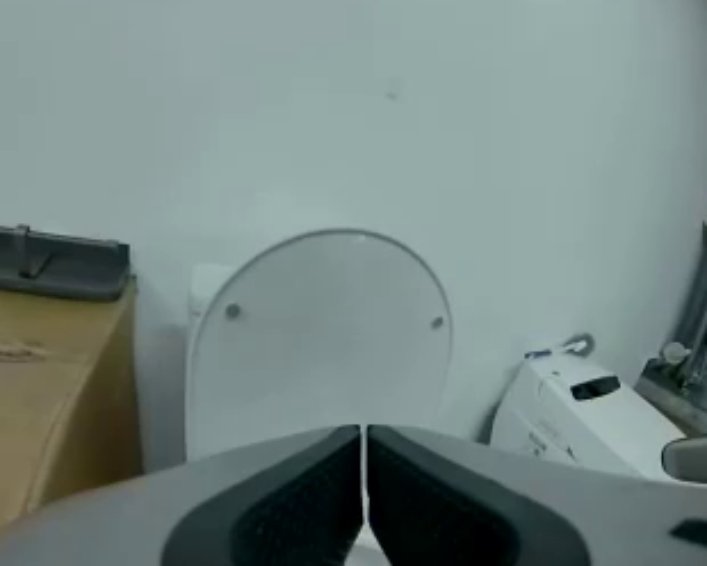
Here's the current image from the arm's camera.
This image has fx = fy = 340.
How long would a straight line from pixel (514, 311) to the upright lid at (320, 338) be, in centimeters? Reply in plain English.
That's roughly 68.0 cm.

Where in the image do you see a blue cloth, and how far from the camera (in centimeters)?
There isn't a blue cloth in this view.

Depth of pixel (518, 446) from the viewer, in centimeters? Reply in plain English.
Roughly 84.2 cm.

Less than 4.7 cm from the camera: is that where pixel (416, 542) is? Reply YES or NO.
NO.

